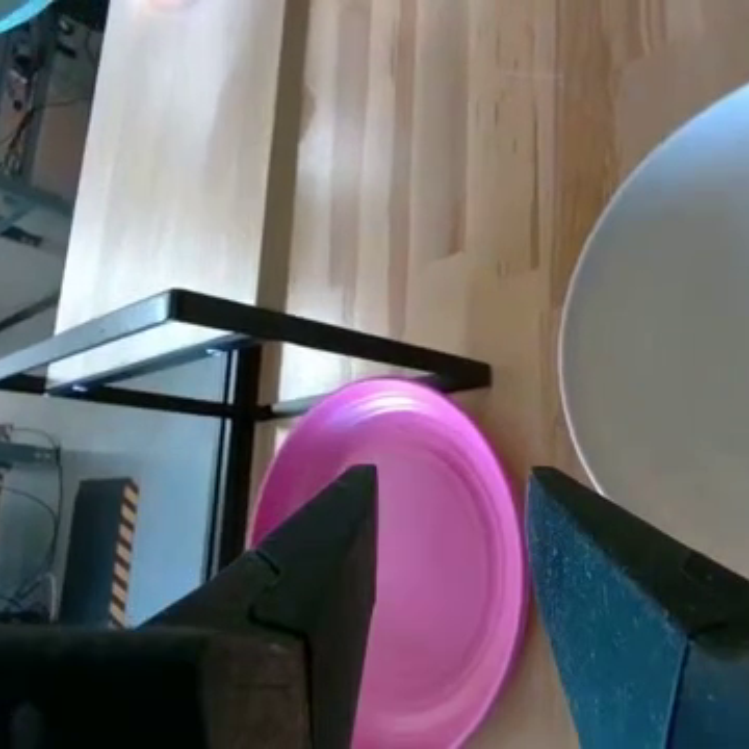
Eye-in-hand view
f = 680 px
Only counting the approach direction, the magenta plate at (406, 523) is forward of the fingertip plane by 220 mm.
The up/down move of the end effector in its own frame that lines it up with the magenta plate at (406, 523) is 142 mm down.
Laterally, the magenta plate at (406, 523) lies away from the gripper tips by 7 mm left.
